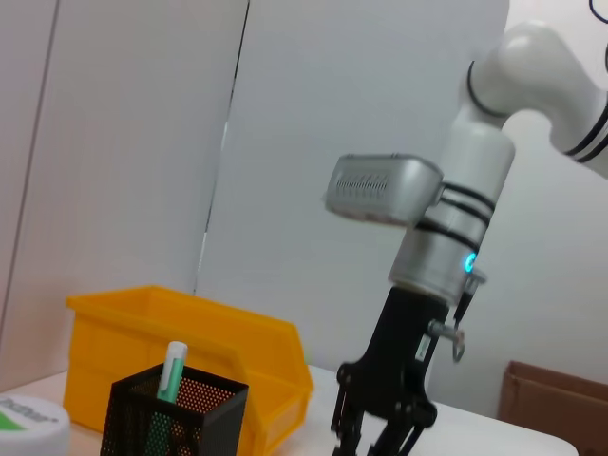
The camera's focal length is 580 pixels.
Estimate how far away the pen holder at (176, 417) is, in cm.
39.7
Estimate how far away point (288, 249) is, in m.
0.950
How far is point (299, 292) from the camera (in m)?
0.948
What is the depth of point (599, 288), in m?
2.775
